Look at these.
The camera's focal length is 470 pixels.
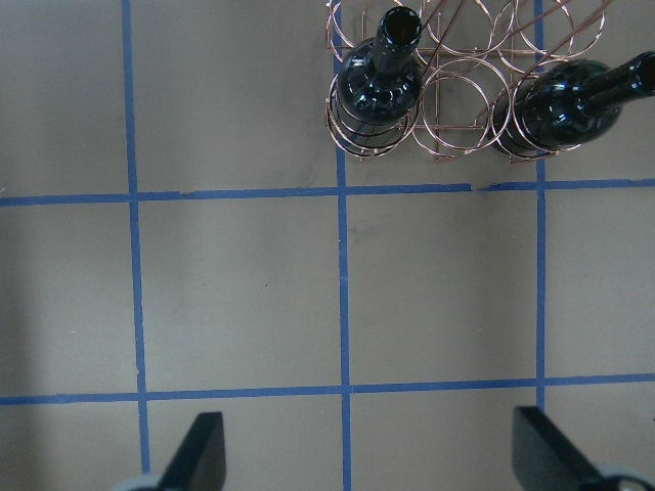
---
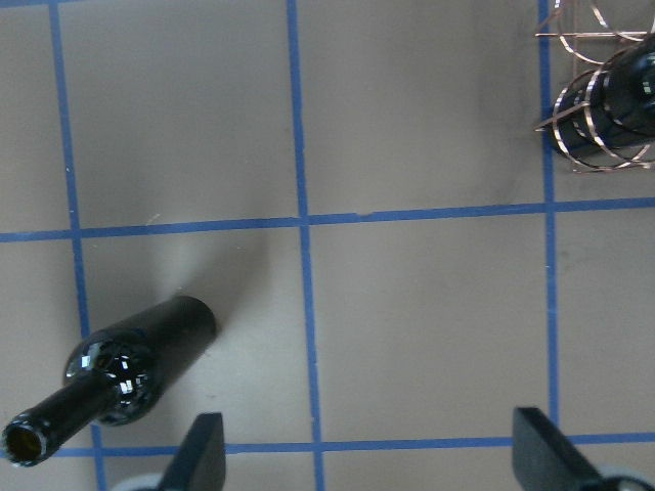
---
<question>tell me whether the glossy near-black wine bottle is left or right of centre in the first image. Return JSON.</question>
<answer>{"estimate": "right"}</answer>
